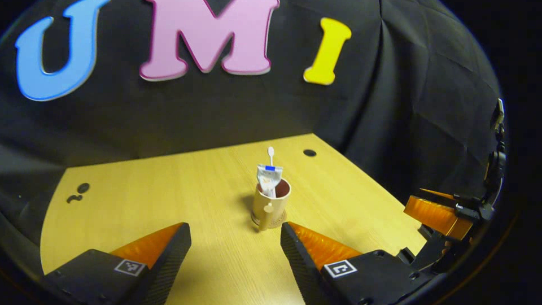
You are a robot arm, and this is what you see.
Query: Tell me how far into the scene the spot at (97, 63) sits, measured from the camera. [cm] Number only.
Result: 23
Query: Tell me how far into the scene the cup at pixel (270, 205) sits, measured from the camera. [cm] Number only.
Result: 32
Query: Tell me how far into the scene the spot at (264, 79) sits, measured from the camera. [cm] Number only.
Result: 51
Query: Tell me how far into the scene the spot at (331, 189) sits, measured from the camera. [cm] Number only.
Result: 55
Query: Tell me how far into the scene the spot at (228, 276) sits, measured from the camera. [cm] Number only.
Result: 27
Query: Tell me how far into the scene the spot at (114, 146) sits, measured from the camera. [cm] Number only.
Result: 42
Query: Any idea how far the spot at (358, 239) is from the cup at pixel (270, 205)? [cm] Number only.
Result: 30
